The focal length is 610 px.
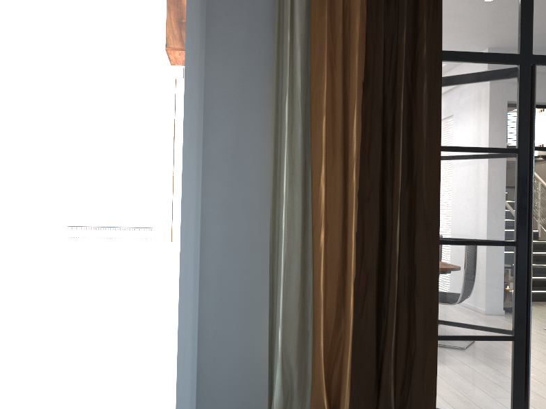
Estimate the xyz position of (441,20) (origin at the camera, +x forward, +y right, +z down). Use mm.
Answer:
(2963, 819, -892)

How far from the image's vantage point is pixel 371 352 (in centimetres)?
295

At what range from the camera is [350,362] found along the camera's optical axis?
2967 mm

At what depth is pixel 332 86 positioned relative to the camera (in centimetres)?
300

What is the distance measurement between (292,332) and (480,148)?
1.46 metres

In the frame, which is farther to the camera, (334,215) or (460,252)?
(460,252)

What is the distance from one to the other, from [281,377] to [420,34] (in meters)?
1.79

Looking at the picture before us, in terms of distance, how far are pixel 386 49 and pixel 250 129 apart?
30.9 inches

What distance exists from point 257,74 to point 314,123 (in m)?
0.38

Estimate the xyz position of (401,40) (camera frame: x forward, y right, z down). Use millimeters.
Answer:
(2959, 624, -794)

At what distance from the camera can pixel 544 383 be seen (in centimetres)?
457

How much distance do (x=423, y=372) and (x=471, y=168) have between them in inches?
46.1

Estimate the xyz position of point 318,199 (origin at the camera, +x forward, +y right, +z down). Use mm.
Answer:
(2935, 218, -26)

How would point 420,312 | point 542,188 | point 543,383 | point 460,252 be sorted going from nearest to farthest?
point 420,312 → point 460,252 → point 543,383 → point 542,188

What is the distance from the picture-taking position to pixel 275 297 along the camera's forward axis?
2994mm

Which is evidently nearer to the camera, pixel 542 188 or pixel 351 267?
pixel 351 267

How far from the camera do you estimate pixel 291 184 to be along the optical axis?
2.99 metres

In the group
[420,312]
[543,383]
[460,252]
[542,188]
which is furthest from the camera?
[542,188]

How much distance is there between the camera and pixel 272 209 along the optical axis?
2.98m

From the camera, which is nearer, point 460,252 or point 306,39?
point 306,39

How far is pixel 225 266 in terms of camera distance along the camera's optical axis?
302 cm

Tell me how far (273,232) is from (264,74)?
2.59 ft

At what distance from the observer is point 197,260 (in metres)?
2.76
